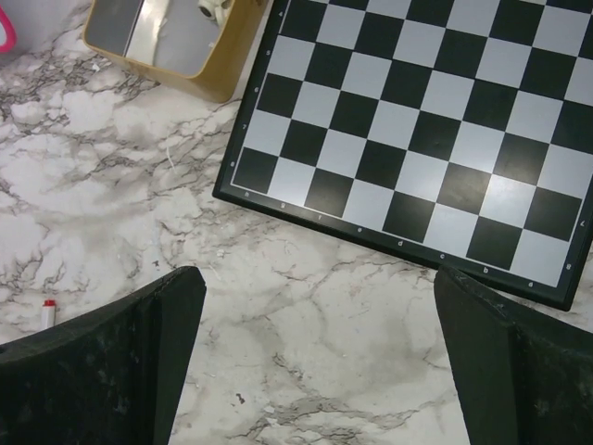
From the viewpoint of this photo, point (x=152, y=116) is 15 in away.
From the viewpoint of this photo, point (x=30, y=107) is 16 in away.
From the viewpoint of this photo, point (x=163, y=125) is 15 in away.
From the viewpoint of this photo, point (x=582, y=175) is 10 in away.
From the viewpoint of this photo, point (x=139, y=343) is 4 in away.
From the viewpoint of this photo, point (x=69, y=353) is 3 in away.
